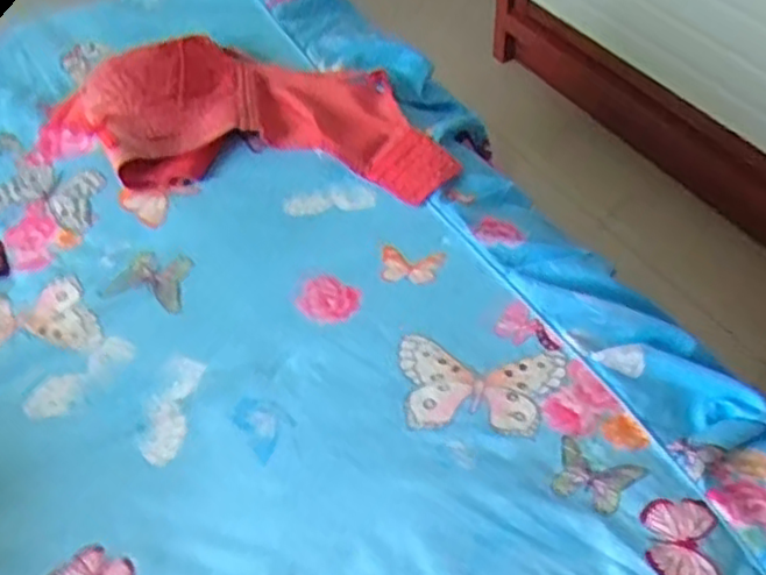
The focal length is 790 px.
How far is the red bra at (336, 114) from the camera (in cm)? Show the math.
Edge pixels: (65, 119), (432, 139)
True size ≈ 35.9 cm
Size in pixels = sqrt((432 - 65)^2 + (139 - 119)^2) = 368 px
Depth = focal length * true size / size in pixels = 790 * 35.9 / 368 = 77.1 cm
